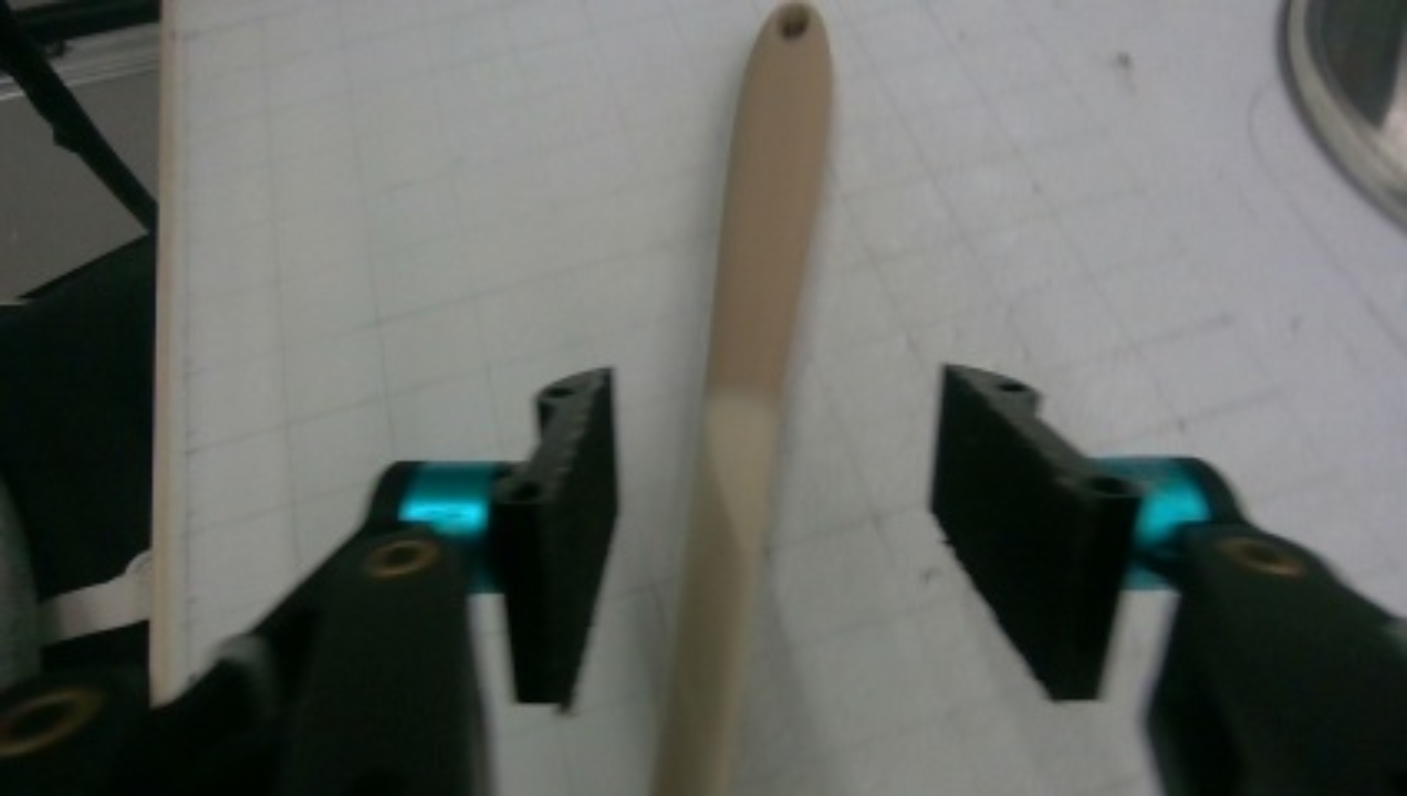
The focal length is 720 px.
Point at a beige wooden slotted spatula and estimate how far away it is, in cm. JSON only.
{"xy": [784, 104], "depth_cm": 18.0}
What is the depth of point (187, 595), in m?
0.150
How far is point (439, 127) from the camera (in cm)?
19.7
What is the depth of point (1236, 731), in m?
0.052
